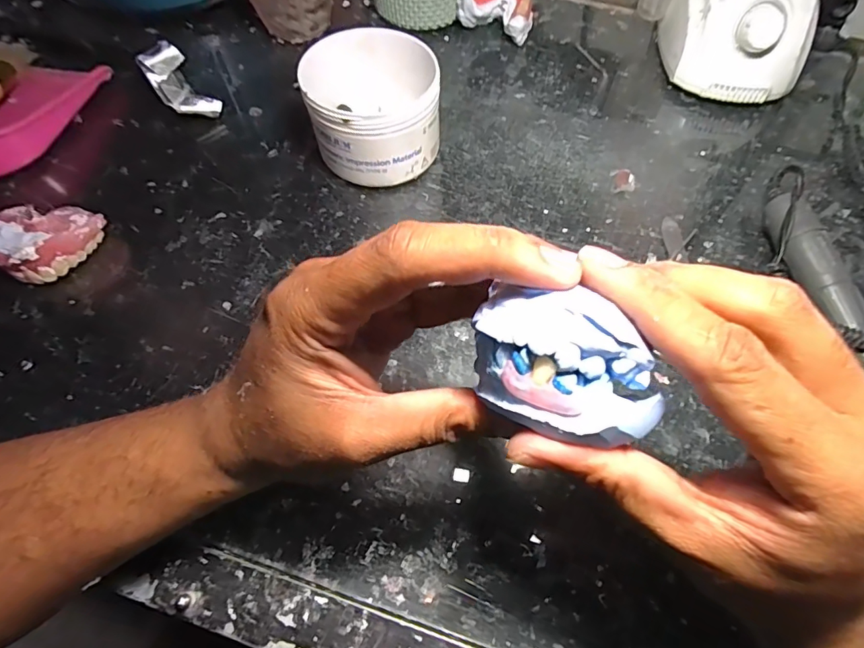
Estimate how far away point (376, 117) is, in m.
0.308
